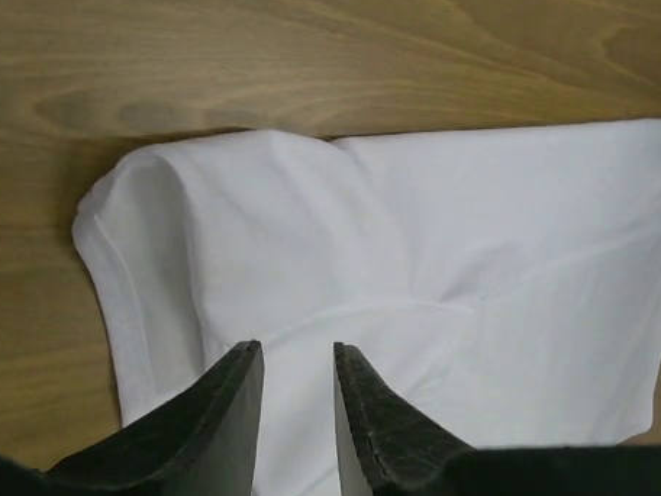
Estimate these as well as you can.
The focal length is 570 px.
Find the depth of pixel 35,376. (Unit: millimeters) About 210 mm.
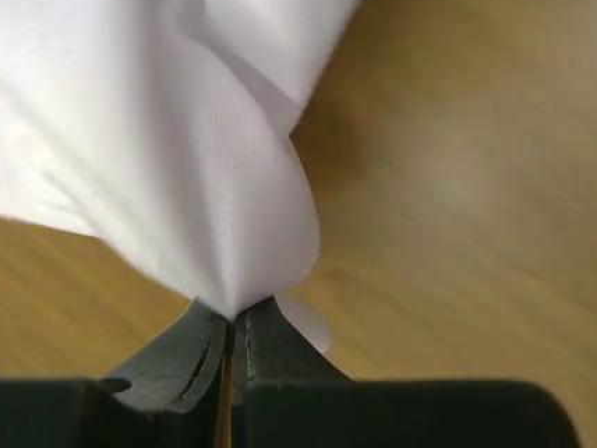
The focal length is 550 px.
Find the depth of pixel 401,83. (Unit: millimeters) About 184 mm.
